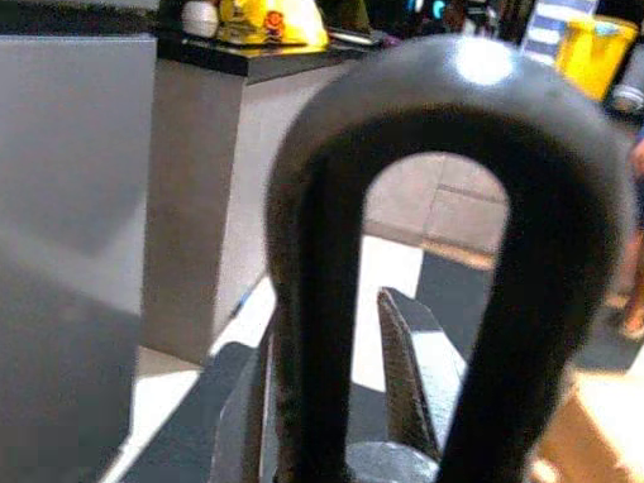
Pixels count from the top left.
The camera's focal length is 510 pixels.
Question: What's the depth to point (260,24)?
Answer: 1413 mm

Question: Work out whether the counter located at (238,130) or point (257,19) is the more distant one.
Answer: point (257,19)

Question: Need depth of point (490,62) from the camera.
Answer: 68 mm

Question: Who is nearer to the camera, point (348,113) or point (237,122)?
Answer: point (348,113)

